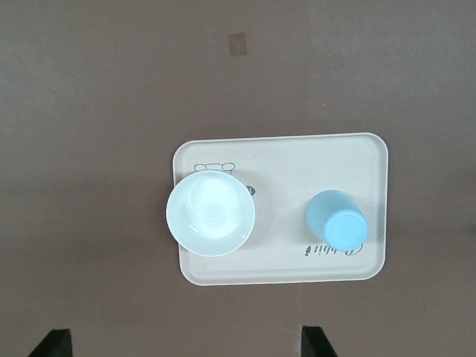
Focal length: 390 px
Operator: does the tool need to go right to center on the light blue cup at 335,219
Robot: yes
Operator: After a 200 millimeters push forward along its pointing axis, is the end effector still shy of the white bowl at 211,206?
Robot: yes
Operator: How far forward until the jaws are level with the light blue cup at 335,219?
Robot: 304 millimeters
